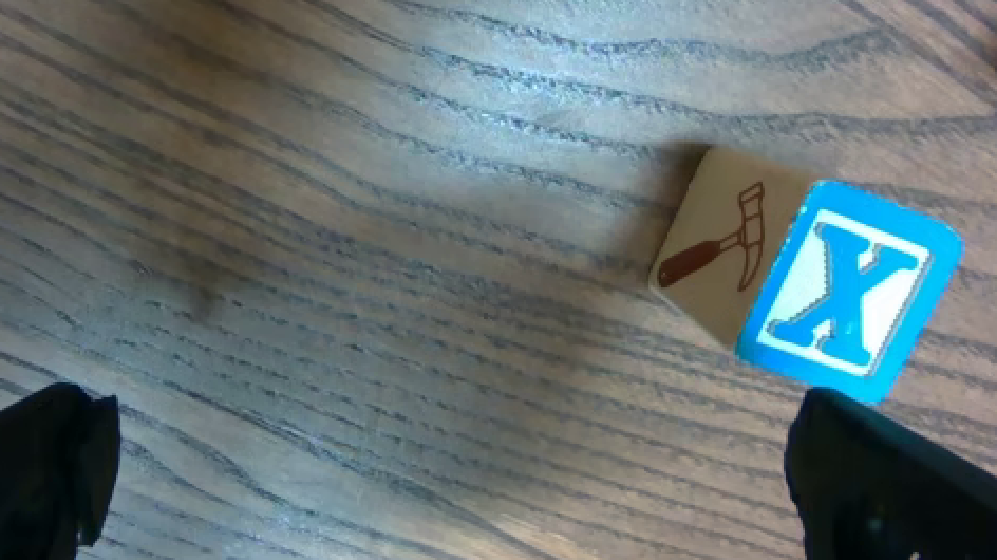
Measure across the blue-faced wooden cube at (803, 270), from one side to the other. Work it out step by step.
Physical size ≈ 3.0 cm
Edge pixels: (766, 366), (838, 183)
Apparent size = √((838 − 766)² + (366 − 183)²) = 197 px
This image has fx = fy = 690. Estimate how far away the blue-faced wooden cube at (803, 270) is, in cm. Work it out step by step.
Distance from the camera = focal length × physical size ÷ apparent size = 690 × 3.0 ÷ 197 = 10.5 cm
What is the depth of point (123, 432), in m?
0.13
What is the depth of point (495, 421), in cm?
13.7
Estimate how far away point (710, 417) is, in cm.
14.4
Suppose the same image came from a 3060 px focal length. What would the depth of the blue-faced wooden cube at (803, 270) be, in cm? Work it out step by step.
Distance from the camera = focal length × physical size ÷ apparent size = 3060 × 3.0 ÷ 197 = 46.6 cm
